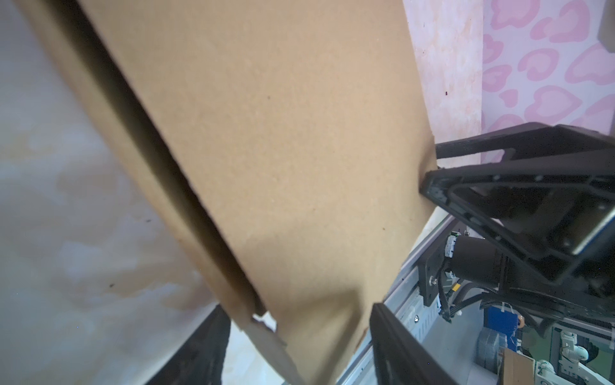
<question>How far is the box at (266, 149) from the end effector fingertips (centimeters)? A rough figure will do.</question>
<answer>7</answer>
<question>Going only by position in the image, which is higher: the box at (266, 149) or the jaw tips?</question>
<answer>the box at (266, 149)</answer>
